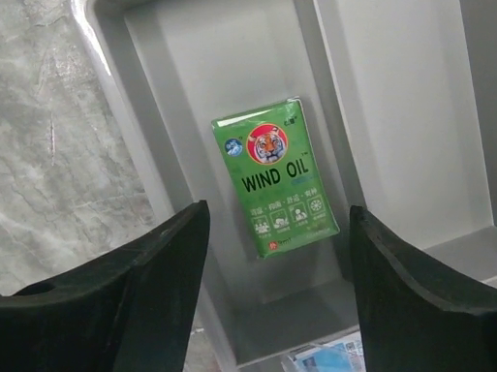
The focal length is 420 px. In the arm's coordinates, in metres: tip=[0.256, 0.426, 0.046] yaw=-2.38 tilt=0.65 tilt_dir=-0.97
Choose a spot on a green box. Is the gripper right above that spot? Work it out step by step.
Green box: at (263, 139)
Where the gripper would land: (273, 204)
Offset right in the image ≈ -0.004 m
Offset up in the image ≈ 0.025 m
Image right, in the arm's axes = (cos(yaw), sin(yaw)) = (cos(-2.38), sin(-2.38)) = (-0.724, -0.690)
Image up, in the arm's axes = (-sin(yaw), cos(yaw)) = (0.690, -0.724)
Move = offset right · image right + offset up · image up = -0.004 · (-0.724, -0.690) + 0.025 · (0.690, -0.724) = (0.020, -0.015) m
Target = tip + move = (0.256, 0.426) + (0.020, -0.015) = (0.276, 0.411) m
Distance to move = √(0.020² + (-0.015)²) = 0.025 m
Lined up (within 0.02 m)? 0.025 ≥ 0.02, so no
